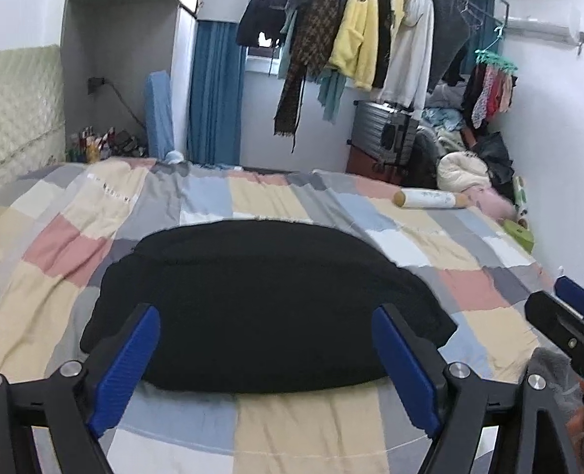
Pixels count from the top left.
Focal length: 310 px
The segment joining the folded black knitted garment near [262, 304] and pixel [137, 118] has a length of 1.38 m.
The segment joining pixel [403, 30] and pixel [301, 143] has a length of 1.34 m.
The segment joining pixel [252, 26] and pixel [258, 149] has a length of 1.08 m.
